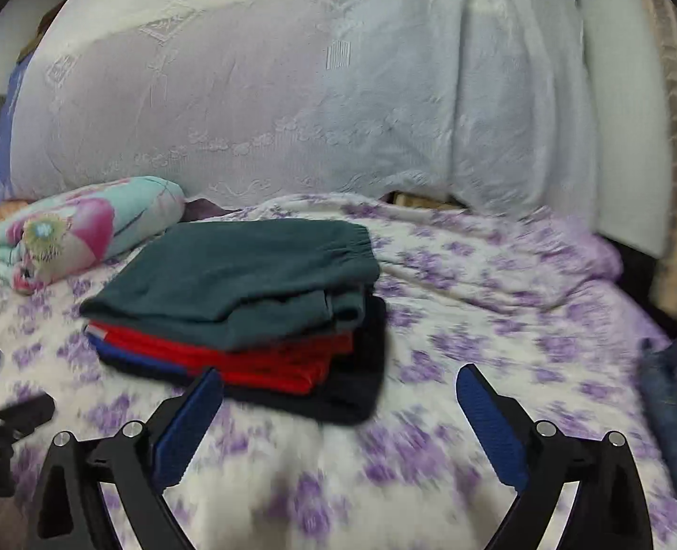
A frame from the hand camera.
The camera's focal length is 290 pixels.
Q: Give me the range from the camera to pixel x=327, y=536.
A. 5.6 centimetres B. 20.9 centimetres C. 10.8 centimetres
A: C
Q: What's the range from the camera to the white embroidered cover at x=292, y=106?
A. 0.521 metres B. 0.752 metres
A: A
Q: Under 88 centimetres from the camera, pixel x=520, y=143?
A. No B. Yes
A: B
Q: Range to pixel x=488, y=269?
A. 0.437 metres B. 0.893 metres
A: A
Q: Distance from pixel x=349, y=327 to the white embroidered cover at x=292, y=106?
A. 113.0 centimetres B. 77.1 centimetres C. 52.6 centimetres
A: C
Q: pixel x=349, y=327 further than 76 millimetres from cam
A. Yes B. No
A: A
